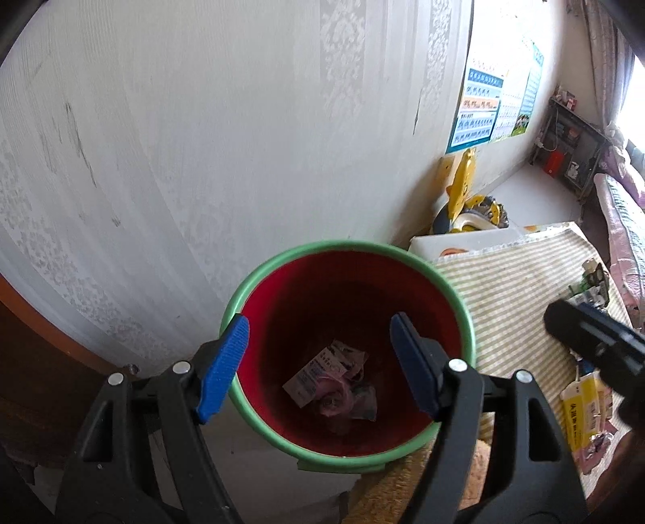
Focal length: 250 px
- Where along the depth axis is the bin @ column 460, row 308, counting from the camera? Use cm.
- Maybe 21.9 cm.
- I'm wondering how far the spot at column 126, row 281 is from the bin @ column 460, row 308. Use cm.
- About 47.0 cm.
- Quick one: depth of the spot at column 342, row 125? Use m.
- Estimated at 0.377 m.
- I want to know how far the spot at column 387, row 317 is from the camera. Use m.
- 0.331 m or so.
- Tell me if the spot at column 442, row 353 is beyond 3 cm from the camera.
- yes
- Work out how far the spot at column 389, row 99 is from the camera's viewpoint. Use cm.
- 38.9 cm from the camera.
